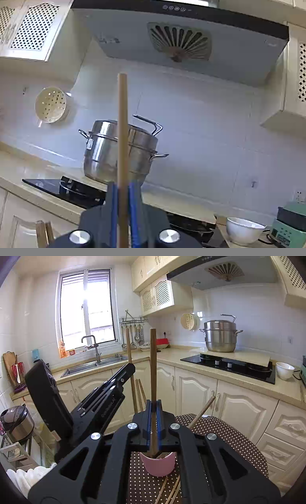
If you measured from the camera, how much farther would the point at (162, 175) be than the point at (124, 247)? Answer in inches. Number only.
Answer: 42.6
What's the distance from my viewpoint to the point at (168, 2)? Answer in inches. Number only.
Answer: 32.5
Find the difference in distance from the camera, the point at (210, 147) versus the point at (32, 192). Answer in inches. Number only.
Answer: 19.4
does the camera sit more than 40 inches from the point at (115, 71)
Yes or no?
Answer: Yes
Check whether the distance from the camera to the point at (108, 58) exceeds 85 inches. Yes or no?
Answer: No
how far the point at (210, 147) from the point at (108, 58)
Answer in inches. Number only.
Answer: 29.8
need distance the point at (168, 2) to the point at (124, 247)
Answer in inches. Number only.
Answer: 34.9
